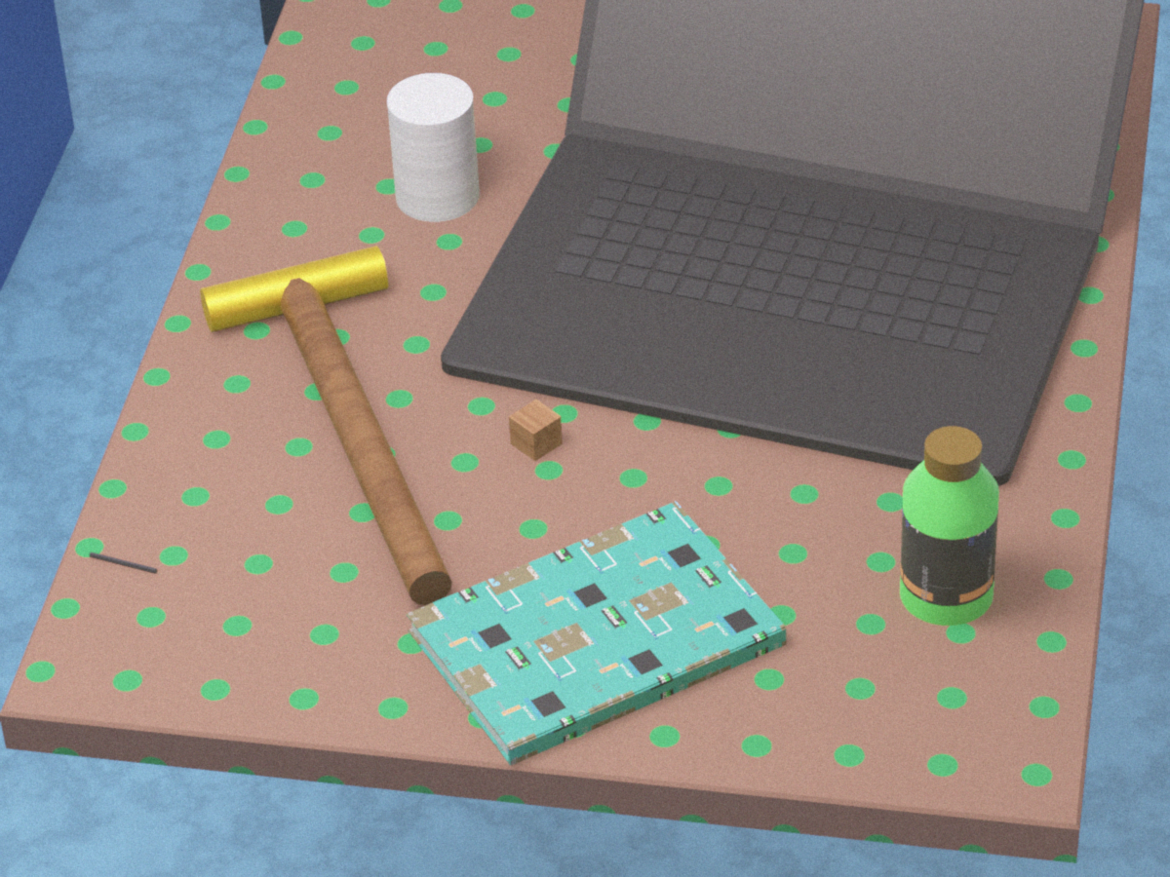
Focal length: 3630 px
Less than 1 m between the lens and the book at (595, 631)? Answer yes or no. No
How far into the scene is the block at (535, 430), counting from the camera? Around 2.07 m
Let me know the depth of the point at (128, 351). Around 3.22 m
